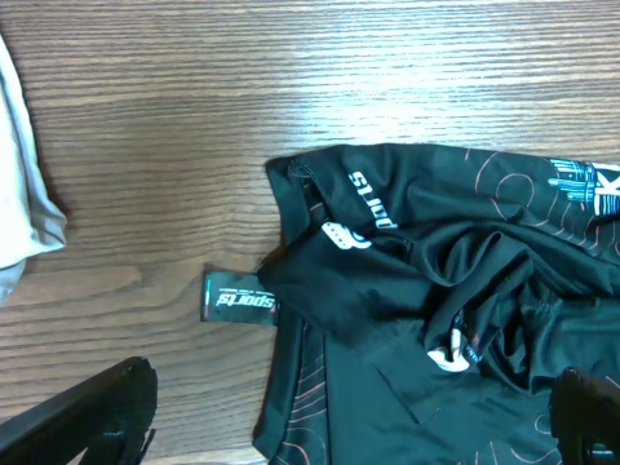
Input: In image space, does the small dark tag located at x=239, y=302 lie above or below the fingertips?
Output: Above.
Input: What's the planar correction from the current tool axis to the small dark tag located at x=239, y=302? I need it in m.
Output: 0.068m to the left / 0.072m down.
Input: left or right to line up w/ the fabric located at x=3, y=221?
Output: Left.
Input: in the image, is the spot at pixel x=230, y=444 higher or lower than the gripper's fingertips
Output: Lower.
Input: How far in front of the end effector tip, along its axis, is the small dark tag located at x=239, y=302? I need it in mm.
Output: 132mm.
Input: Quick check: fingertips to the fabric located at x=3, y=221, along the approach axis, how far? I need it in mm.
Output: 102mm.
